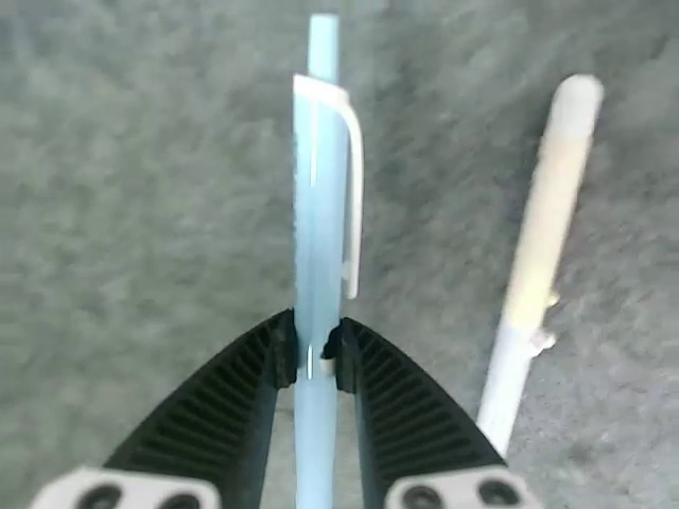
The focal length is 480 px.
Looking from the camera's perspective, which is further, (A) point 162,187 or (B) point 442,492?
(A) point 162,187

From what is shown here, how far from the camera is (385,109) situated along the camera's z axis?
5.35 inches

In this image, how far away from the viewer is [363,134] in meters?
0.138

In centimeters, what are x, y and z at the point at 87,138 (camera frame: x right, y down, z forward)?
(-7.2, -3.2, 13.2)

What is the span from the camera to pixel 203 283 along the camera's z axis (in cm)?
14.9

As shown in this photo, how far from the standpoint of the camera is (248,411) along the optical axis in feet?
0.315

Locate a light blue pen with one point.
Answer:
[318, 159]

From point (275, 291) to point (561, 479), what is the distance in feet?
0.461

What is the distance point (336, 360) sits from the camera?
127 millimetres

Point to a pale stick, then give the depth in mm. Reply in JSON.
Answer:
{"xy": [540, 233], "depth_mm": 145}

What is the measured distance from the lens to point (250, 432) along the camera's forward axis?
0.091 m

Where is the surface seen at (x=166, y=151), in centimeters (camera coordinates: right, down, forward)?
(-5.2, -2.9, 13.5)

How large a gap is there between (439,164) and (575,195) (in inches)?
1.76

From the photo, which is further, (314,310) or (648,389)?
(648,389)

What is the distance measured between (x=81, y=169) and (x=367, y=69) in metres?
0.085

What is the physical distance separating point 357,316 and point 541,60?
9.4cm

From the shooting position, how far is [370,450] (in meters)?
0.088

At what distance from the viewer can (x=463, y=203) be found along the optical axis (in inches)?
5.81
